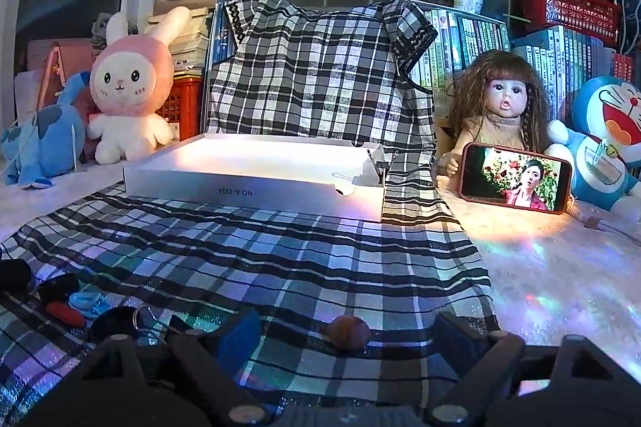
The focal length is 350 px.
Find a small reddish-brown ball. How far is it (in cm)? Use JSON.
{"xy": [347, 332], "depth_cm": 18.1}
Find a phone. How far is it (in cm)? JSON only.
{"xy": [503, 176], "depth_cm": 43.8}
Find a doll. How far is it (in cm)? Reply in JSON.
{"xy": [500, 106], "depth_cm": 46.1}
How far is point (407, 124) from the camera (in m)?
0.55
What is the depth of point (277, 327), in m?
0.19
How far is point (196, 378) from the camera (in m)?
0.07
